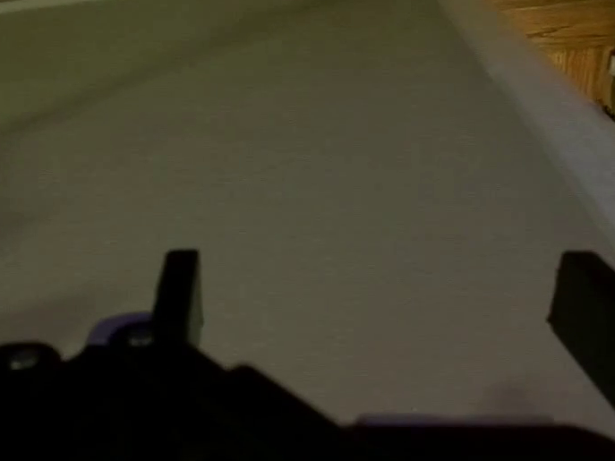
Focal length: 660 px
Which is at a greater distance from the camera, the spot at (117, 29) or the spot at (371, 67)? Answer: spot at (117, 29)
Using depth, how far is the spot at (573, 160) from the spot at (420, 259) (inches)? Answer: 6.4
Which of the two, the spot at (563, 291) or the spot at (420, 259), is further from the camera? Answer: spot at (420, 259)
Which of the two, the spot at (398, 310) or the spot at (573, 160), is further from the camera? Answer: spot at (573, 160)
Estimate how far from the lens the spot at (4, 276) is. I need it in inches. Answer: 17.7
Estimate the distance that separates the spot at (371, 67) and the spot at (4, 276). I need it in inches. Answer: 18.5
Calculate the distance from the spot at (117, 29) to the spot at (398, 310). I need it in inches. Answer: 34.1
